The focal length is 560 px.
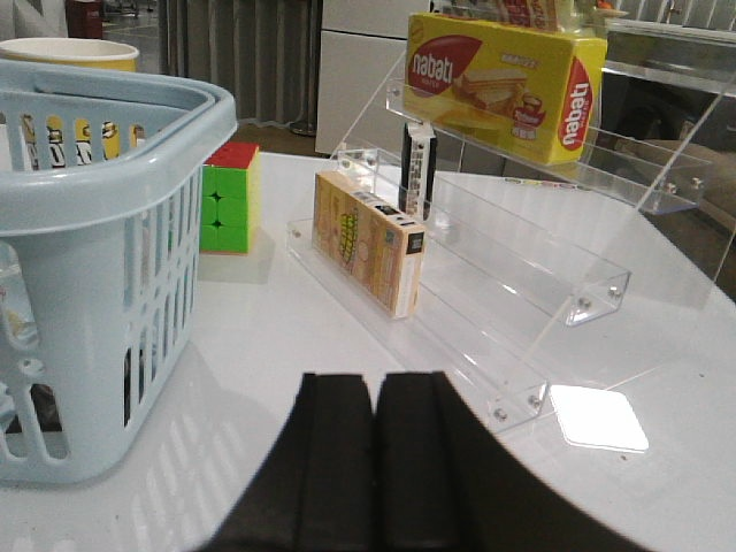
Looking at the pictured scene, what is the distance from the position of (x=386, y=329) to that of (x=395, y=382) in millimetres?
368

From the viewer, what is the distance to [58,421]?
11.26 inches

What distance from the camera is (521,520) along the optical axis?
0.069 metres

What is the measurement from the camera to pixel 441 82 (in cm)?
51.0

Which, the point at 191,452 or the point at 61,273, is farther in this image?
the point at 191,452

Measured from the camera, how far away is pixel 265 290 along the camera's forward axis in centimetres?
51.4

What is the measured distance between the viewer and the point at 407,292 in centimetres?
47.3

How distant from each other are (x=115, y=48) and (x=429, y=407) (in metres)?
0.584

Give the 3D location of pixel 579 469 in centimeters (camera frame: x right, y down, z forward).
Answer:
(13.2, 12.8, 35.2)

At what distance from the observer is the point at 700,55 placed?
374 mm

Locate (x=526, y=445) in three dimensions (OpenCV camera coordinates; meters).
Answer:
(0.104, 0.118, 0.367)

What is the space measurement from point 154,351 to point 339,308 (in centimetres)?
18.9

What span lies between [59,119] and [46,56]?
0.132 metres

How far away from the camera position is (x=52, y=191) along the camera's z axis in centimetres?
20.0

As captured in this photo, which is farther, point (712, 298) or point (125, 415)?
point (712, 298)

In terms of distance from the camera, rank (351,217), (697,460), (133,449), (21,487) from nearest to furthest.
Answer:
(21,487)
(133,449)
(697,460)
(351,217)

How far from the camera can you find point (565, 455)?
14.26 inches

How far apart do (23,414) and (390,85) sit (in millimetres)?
437

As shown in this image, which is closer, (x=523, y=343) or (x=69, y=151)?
(x=69, y=151)

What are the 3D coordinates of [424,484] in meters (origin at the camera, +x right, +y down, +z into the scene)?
(0.009, 0.032, 0.081)

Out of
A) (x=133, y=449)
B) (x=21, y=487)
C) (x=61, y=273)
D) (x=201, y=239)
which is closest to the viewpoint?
(x=61, y=273)

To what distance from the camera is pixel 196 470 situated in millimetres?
326

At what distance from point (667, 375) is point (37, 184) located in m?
0.450
